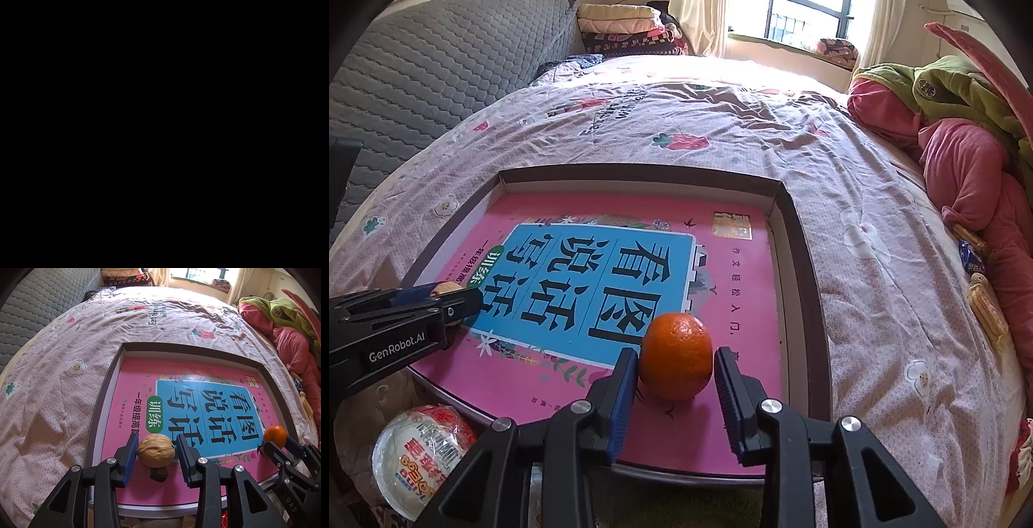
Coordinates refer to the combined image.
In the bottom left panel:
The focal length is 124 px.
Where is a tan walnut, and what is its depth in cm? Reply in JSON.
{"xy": [155, 450], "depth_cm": 9.4}
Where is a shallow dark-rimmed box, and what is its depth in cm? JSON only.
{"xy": [104, 392], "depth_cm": 13.5}
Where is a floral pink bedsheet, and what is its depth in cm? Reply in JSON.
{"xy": [59, 380], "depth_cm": 15.1}
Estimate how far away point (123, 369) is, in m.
0.18
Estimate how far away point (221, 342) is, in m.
0.28
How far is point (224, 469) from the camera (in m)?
0.06
